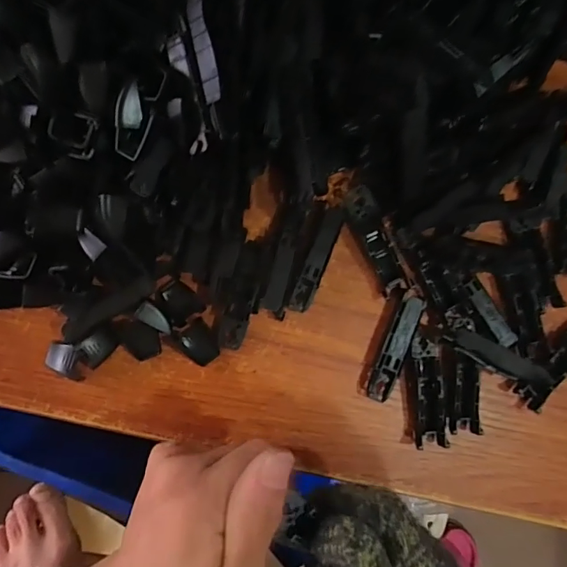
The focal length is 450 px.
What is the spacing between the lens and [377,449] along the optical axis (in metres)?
0.259

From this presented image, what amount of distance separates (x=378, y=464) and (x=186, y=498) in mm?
131

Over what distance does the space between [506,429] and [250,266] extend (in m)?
0.182

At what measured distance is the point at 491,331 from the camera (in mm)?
264

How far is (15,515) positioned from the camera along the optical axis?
0.401 metres

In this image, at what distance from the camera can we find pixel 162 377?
24.6cm

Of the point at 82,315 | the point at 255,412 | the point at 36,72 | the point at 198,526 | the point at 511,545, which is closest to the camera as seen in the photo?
the point at 198,526

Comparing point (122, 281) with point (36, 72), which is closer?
point (36, 72)

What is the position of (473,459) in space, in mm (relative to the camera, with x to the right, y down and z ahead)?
(112, 104, 268)

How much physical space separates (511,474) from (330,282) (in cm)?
15.8

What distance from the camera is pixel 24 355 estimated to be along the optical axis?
0.776ft

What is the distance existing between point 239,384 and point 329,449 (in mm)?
63

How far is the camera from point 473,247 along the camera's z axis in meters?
0.277

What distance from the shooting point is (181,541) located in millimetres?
163

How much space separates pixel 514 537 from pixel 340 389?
0.904m

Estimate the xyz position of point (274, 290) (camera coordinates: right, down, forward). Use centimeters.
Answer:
(-0.5, 0.4, 24.8)

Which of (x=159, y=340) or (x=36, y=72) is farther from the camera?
(x=159, y=340)

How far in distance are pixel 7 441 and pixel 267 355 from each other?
39.5cm

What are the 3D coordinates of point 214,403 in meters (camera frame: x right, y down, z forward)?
(-0.038, 0.066, 0.249)

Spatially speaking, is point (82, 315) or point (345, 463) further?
point (345, 463)

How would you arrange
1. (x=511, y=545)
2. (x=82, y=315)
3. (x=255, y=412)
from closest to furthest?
1. (x=82, y=315)
2. (x=255, y=412)
3. (x=511, y=545)

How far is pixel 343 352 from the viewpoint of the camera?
0.862ft

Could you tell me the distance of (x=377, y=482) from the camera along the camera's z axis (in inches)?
10.16
